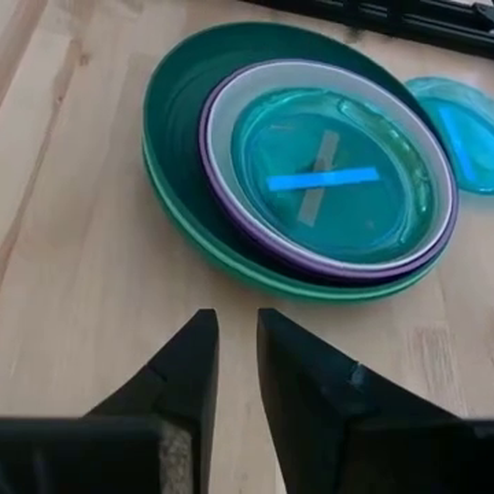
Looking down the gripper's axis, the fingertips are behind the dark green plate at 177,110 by 239 millimetres.
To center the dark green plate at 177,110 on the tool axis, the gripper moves 21 millimetres left and 38 millimetres up.
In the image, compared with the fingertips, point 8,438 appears lower.
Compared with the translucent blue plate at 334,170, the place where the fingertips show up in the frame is lower.
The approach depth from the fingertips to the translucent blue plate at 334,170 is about 237 millimetres.
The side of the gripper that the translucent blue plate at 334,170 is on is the right.
